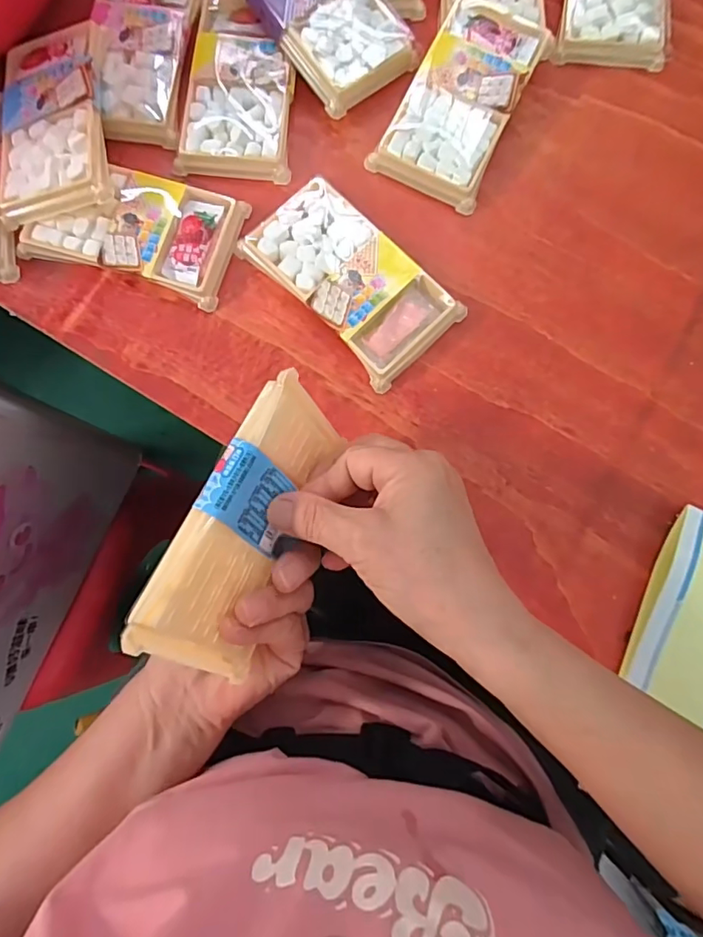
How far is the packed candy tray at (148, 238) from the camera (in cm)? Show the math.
Edges: (22, 228), (220, 284)
Actual span: about 13.5 cm
Apparent span = sqrt((220 - 22)^2 + (284 - 228)^2) = 206 px
Focal length: about 530 px
Depth = focal length * actual span / apparent span = 530 * 13.5 / 206 = 34.7 cm
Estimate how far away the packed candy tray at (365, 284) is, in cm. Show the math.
Edges: (280, 205), (425, 352)
Actual span: about 13.3 cm
Apparent span = sqrt((425 - 280)^2 + (352 - 205)^2) = 206 px
Depth = focal length * actual span / apparent span = 530 * 13.3 / 206 = 34.2 cm
